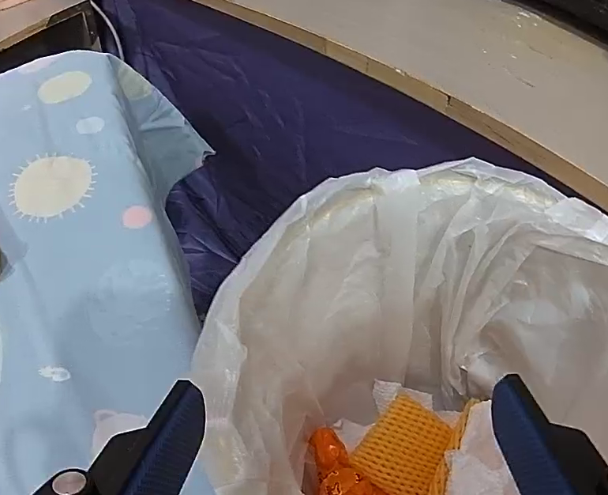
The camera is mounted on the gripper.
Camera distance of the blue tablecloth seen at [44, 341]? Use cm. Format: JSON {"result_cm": 23.5}
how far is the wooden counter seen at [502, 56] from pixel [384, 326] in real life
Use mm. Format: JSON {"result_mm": 231}
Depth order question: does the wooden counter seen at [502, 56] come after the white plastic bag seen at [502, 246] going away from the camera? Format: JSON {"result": true}
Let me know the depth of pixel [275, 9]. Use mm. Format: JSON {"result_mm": 396}
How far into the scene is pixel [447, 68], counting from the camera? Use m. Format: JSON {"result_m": 0.327}
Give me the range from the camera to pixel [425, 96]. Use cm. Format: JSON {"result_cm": 31.8}
